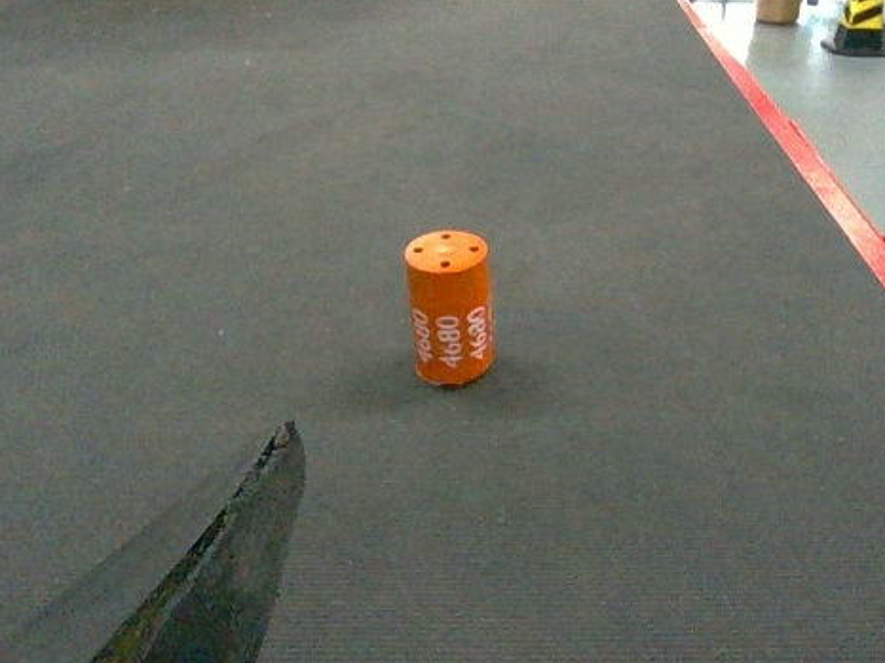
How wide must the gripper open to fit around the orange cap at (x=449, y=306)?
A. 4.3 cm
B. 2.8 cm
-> A.
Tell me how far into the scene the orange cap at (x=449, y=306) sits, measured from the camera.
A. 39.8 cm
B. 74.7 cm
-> A.
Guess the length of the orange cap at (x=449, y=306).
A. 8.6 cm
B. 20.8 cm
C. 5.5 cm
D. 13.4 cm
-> A.
